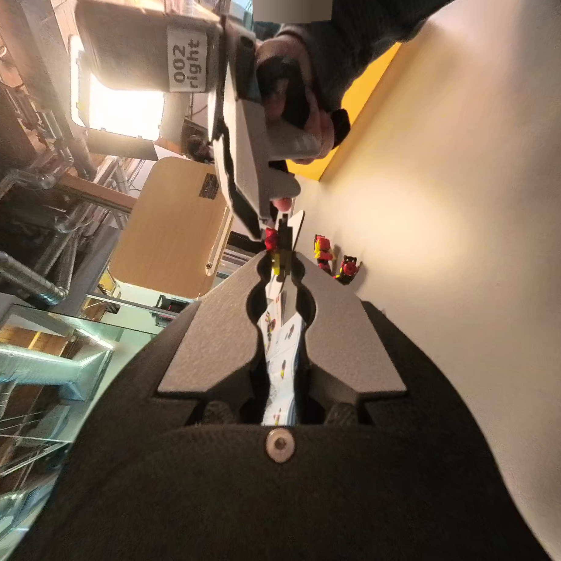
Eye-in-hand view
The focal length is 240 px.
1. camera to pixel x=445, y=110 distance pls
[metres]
0.24 m
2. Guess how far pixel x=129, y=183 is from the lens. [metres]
4.67 m
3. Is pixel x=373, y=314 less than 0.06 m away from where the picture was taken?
nope
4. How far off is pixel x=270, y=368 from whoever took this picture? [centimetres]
42 cm
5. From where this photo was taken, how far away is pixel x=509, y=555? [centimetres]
4 cm
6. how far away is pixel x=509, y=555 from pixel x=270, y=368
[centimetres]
40 cm
